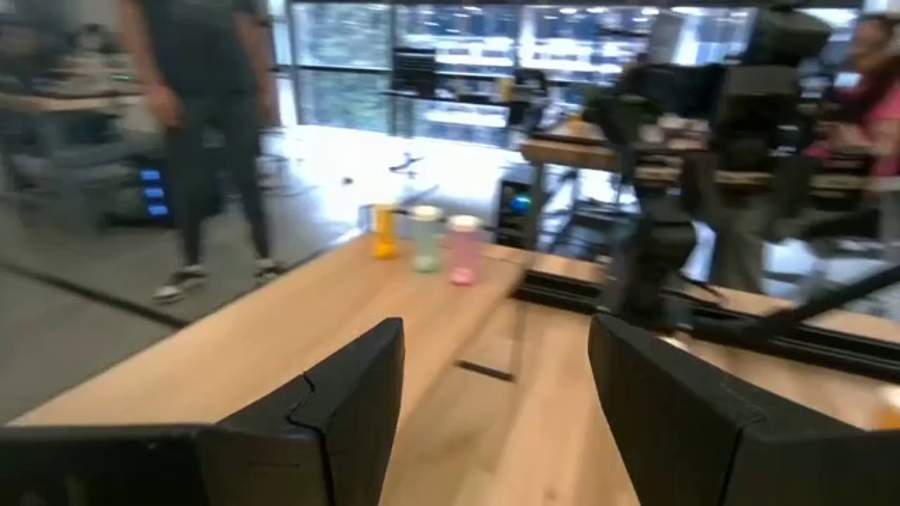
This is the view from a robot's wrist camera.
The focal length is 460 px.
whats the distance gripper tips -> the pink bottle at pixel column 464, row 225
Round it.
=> about 0.31 m
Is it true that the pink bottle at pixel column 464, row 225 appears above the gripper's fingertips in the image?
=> yes
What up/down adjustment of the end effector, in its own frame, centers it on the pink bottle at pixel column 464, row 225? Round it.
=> down: 0.06 m
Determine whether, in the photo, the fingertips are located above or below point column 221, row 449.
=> above
